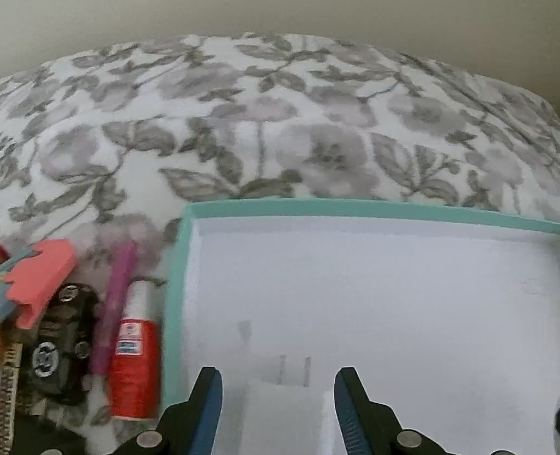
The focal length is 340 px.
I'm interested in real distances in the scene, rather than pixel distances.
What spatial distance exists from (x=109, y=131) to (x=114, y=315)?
0.499 feet

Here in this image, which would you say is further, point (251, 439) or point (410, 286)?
point (410, 286)

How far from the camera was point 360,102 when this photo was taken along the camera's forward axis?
0.927 feet

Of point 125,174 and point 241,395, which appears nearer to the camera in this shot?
point 241,395

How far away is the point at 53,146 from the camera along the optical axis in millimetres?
248

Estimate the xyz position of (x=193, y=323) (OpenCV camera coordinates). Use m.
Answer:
(-0.047, 0.052, 0.174)

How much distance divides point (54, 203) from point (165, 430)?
218mm

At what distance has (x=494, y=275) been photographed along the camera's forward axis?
0.652 feet

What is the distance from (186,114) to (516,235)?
277 millimetres

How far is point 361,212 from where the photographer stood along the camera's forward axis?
0.19 metres

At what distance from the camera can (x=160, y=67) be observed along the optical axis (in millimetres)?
308

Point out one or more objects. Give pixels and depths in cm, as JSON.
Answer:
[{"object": "white plug adapter", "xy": [285, 429], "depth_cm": 12.5}, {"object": "purple tube", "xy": [116, 309], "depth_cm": 16.7}, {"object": "red bottle", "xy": [134, 353], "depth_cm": 15.0}, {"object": "dark toy car", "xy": [59, 347], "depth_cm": 14.2}]

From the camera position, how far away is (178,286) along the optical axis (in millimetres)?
163

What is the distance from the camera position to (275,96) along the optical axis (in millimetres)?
279

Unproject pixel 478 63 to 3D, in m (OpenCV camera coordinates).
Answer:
(0.275, -0.248, 0.376)

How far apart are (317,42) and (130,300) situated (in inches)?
12.84

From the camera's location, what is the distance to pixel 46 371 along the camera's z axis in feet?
0.44

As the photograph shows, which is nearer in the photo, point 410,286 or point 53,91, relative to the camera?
point 410,286
